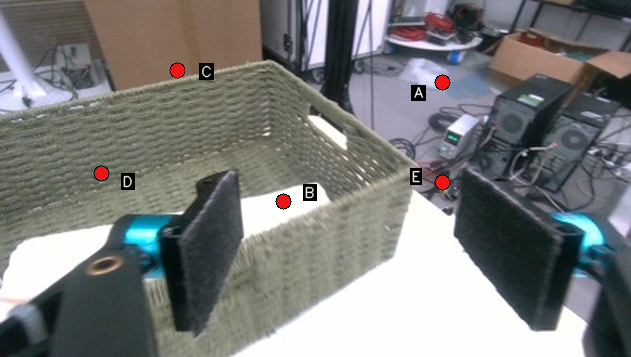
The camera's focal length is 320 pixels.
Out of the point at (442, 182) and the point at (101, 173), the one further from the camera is the point at (442, 182).
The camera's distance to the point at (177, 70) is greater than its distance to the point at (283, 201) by 126 centimetres.
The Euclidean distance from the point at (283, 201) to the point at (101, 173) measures 22 centimetres.
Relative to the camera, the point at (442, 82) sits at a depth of 222 centimetres.
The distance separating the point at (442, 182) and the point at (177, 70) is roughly 139 centimetres.
